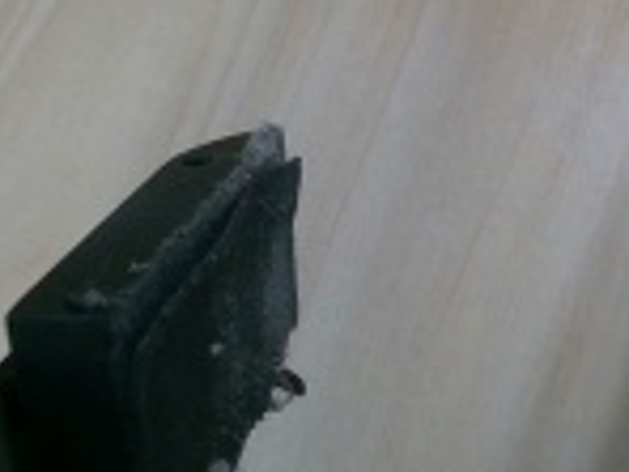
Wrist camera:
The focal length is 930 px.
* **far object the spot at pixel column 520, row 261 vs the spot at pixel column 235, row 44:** the spot at pixel column 235, row 44
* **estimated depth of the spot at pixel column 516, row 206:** 17 centimeters
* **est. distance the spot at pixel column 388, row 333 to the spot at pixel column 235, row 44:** 7 centimeters
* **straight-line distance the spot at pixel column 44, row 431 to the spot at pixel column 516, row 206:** 11 centimeters
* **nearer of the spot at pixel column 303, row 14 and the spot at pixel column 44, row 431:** the spot at pixel column 44, row 431
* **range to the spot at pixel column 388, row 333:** 17 centimeters
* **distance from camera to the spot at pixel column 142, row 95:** 20 centimeters
